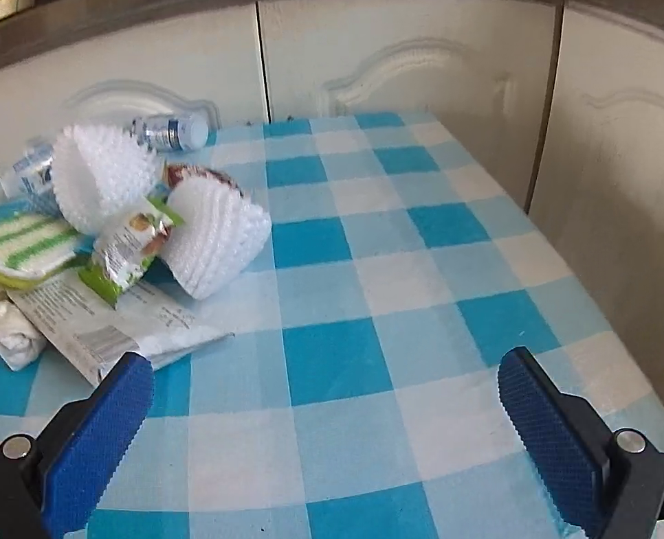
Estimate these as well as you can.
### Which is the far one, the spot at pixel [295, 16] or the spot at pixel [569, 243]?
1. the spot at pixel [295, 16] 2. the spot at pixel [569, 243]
2. the spot at pixel [569, 243]

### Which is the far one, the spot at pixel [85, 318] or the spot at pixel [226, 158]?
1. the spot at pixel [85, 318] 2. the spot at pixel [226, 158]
2. the spot at pixel [226, 158]

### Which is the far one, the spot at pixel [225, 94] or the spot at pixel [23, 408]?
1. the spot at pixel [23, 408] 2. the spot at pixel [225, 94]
2. the spot at pixel [225, 94]

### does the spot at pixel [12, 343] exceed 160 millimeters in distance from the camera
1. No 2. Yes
2. Yes

